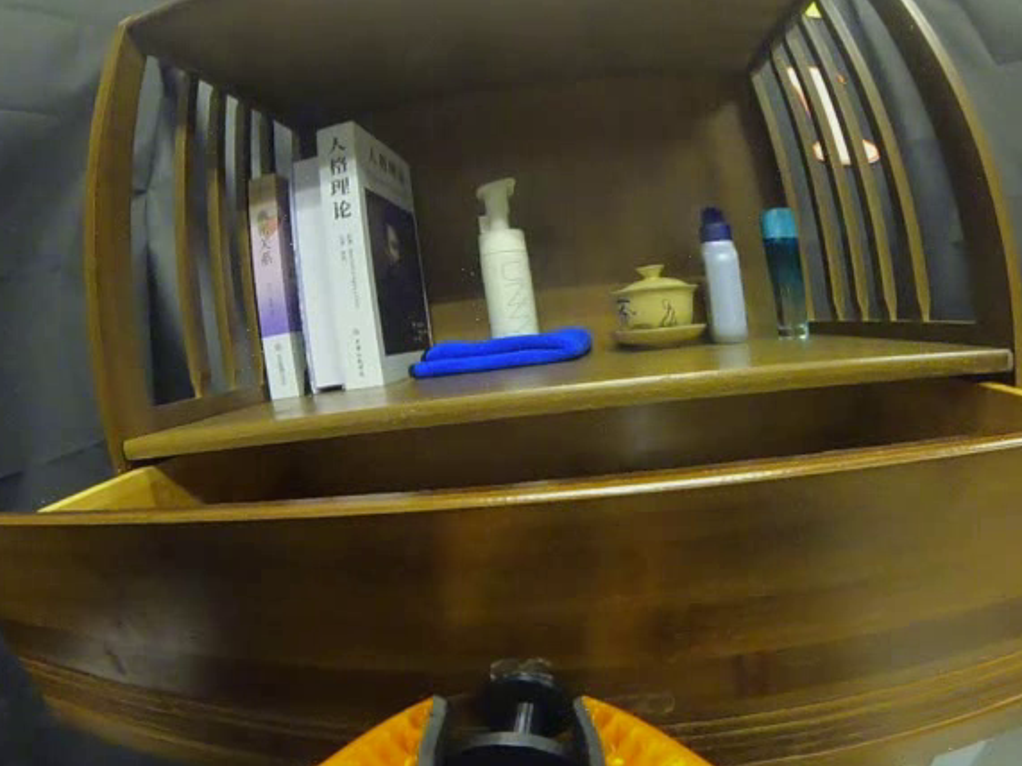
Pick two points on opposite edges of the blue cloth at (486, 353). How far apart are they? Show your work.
Real span: about 14.3 cm
Endpoints: (416, 362), (591, 342)
Span in pixels = sqrt((591 - 416)^2 + (362 - 342)^2) = 176 px
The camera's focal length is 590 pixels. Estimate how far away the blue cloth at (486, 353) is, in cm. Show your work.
Distance = focal length * real span / span in pixels = 590 * 14.3 / 176 = 47.9 cm
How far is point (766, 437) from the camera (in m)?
0.32
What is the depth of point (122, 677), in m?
0.18
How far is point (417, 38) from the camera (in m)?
0.39
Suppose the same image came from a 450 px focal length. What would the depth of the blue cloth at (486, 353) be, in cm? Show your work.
Distance = focal length * real span / span in pixels = 450 * 14.3 / 176 = 36.6 cm
